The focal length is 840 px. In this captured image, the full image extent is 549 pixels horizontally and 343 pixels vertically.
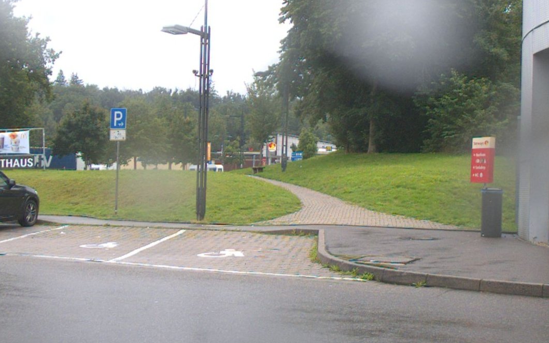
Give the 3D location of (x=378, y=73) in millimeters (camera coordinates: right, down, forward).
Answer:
(5512, -4956, 44228)

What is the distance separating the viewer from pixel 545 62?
16.9 meters

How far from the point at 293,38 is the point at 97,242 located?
28583mm

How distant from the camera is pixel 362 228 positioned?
19.0m

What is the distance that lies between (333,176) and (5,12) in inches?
998

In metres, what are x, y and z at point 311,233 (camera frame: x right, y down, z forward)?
(0.85, 1.33, 18.90)

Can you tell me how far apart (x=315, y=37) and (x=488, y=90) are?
904 centimetres

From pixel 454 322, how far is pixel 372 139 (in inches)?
1487

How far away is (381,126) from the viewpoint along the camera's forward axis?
49392mm

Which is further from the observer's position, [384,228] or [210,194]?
[210,194]

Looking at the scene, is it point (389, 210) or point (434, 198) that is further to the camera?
point (434, 198)

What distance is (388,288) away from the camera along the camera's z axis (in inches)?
425

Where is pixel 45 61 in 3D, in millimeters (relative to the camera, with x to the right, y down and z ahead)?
(-15235, -6953, 55709)

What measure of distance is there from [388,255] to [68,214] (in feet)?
46.6

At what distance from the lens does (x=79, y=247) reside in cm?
1710

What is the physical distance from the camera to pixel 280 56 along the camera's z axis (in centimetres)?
4644

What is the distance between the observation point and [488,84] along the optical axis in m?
40.4

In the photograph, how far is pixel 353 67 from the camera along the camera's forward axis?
1757 inches

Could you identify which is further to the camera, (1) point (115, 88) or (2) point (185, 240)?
(1) point (115, 88)

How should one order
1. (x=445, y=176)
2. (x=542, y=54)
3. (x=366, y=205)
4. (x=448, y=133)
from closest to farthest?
1. (x=542, y=54)
2. (x=366, y=205)
3. (x=445, y=176)
4. (x=448, y=133)

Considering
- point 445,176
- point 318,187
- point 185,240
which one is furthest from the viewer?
point 318,187

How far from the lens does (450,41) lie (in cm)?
4549

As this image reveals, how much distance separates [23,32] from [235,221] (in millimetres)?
37483
